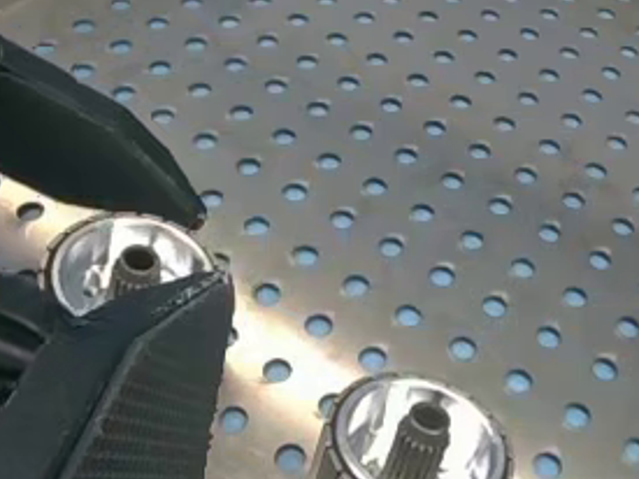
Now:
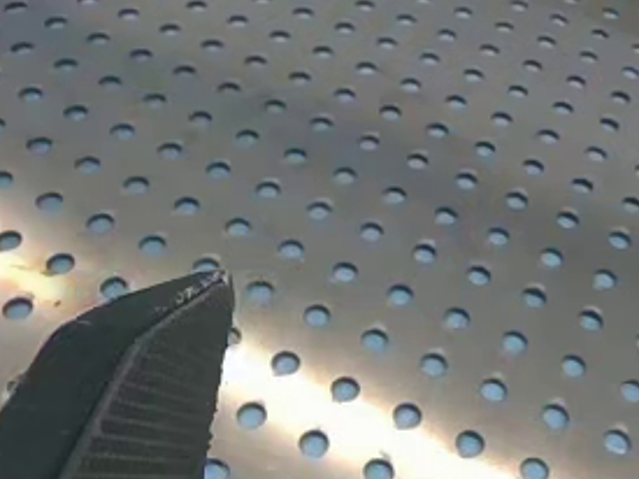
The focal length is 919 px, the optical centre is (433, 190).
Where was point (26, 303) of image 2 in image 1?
hidden
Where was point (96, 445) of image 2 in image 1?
on the gripper
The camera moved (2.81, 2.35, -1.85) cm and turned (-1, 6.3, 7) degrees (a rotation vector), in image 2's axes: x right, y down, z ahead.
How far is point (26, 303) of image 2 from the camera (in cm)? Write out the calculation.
Match in image 1: hidden, so can't triangulate
Depth by eye ≈ 28.4 cm
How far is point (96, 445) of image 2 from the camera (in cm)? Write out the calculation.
Match in image 1: it moves with the camera, so can't triangulate
Depth by eye ≈ 6.9 cm
